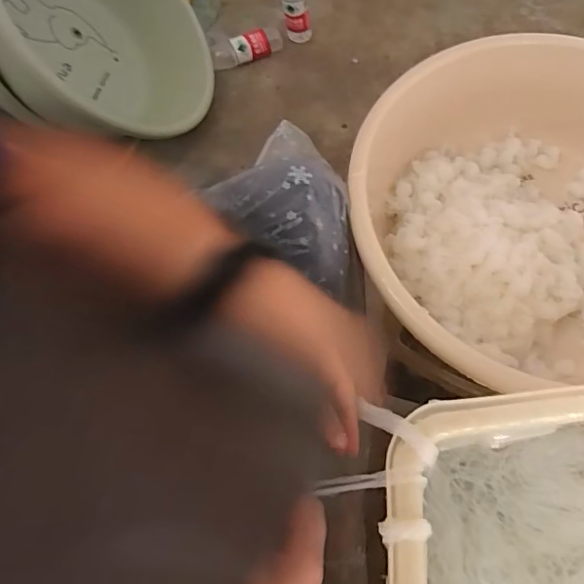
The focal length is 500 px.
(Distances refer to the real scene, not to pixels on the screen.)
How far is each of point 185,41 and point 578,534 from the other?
113.7cm

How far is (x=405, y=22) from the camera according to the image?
1.256 m

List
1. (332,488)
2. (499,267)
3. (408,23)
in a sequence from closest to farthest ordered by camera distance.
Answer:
1. (332,488)
2. (499,267)
3. (408,23)

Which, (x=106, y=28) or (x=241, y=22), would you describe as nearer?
(x=106, y=28)

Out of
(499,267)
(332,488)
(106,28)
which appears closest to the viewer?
(332,488)

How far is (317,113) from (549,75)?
24.09 inches

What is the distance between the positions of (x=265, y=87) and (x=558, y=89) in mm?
743

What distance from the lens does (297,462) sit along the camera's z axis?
1.393 ft

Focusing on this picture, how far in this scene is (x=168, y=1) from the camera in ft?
3.476

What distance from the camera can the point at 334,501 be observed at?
66.9 cm

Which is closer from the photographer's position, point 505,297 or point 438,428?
point 438,428

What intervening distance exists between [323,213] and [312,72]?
2.621 ft

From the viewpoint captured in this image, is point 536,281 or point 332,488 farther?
point 536,281

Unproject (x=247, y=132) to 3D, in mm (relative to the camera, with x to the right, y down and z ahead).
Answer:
(-98, -373, 1148)

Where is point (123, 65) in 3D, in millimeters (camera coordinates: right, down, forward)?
(-367, -506, 1119)

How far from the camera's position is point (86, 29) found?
41.89 inches

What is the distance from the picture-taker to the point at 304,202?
489 mm

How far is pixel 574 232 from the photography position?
2.009 ft

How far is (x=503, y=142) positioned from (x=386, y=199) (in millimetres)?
215

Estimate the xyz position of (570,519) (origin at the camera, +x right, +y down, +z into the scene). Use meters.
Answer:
(0.243, 0.195, 0.431)

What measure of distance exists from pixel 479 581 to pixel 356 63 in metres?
1.075

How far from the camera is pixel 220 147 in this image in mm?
1165

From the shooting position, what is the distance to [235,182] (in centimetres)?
52.9
